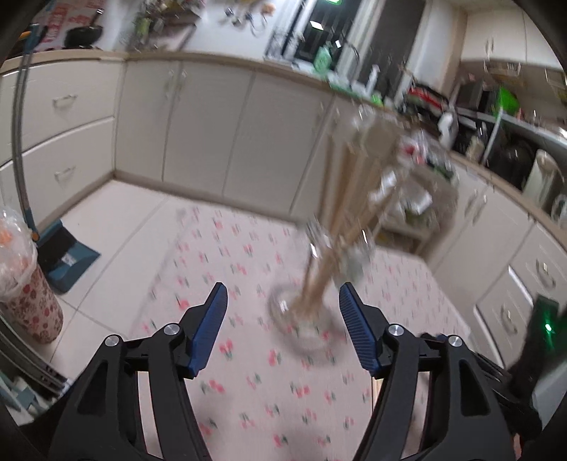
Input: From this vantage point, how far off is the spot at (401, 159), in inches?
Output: 32.0 in
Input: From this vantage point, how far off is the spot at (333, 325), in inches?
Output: 9.7 in
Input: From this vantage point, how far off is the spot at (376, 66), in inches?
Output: 46.9 in
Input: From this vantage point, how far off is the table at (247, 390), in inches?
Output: 6.0 in
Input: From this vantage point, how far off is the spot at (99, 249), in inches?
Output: 25.8 in
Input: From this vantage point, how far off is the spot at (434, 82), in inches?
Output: 41.6 in
